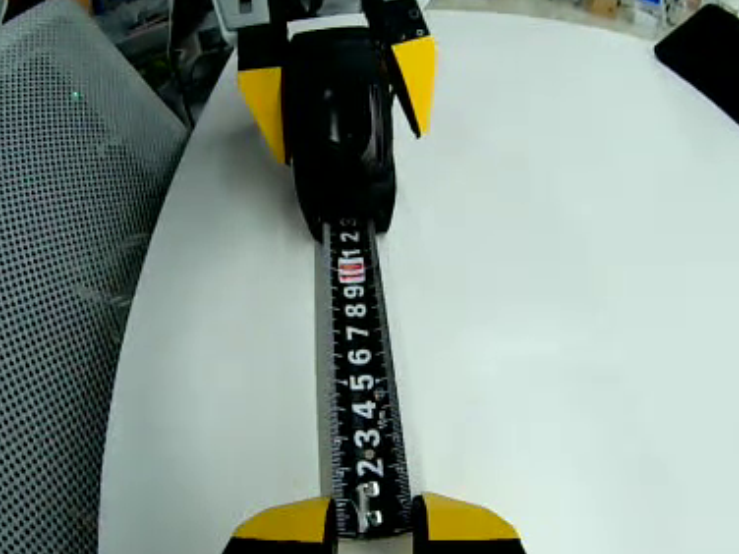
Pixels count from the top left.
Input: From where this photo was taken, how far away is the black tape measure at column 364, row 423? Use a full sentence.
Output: Relative to the camera, the black tape measure at column 364, row 423 sits at a depth of 13.1 centimeters.
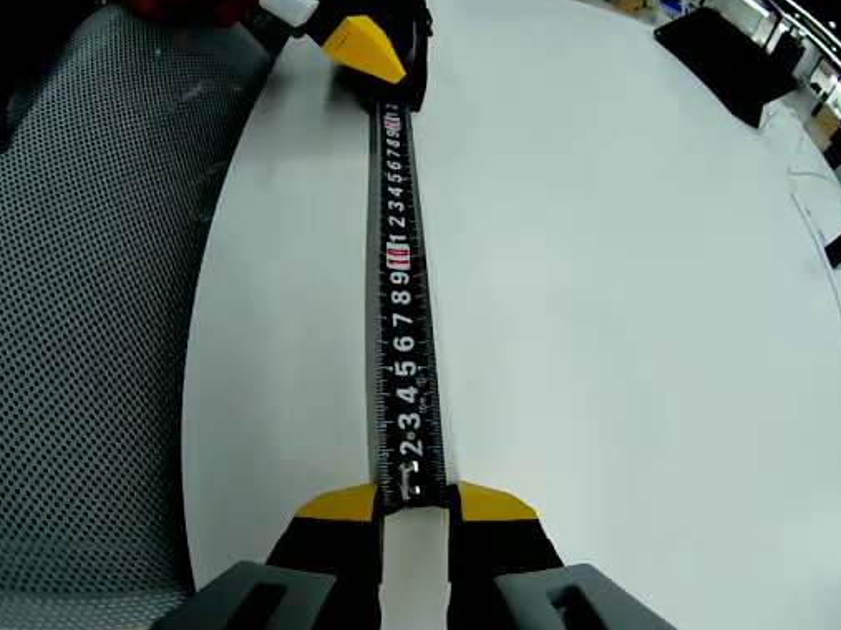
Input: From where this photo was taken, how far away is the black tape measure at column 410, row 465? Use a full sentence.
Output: Relative to the camera, the black tape measure at column 410, row 465 sits at a depth of 10.9 centimeters.
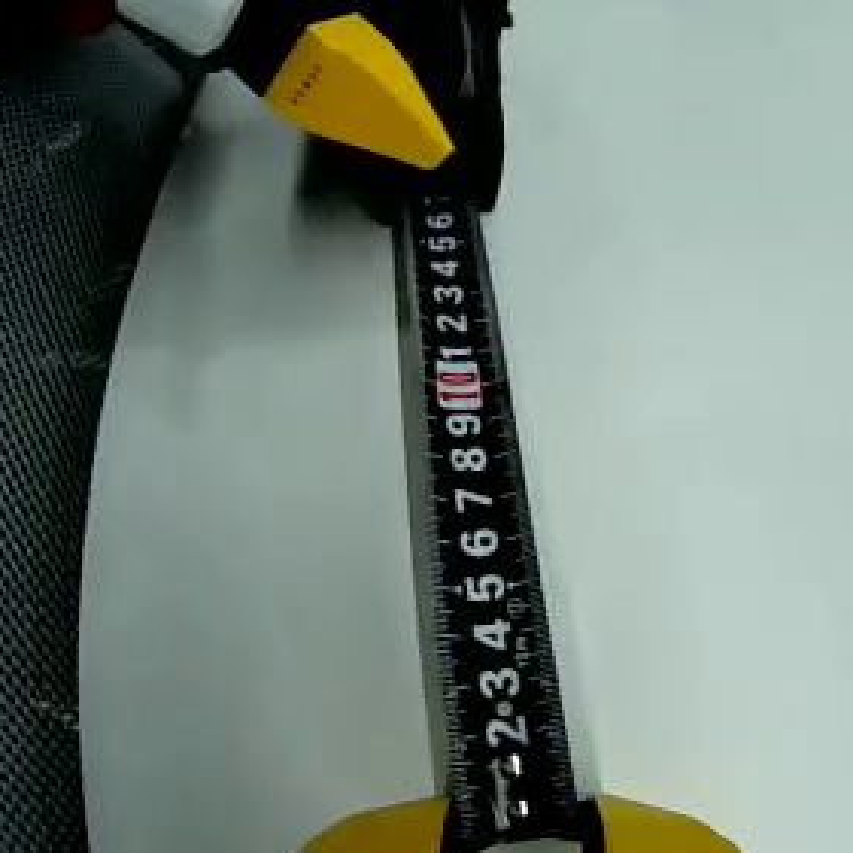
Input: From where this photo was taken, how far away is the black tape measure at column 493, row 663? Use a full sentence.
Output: Relative to the camera, the black tape measure at column 493, row 663 sits at a depth of 11.6 centimeters.
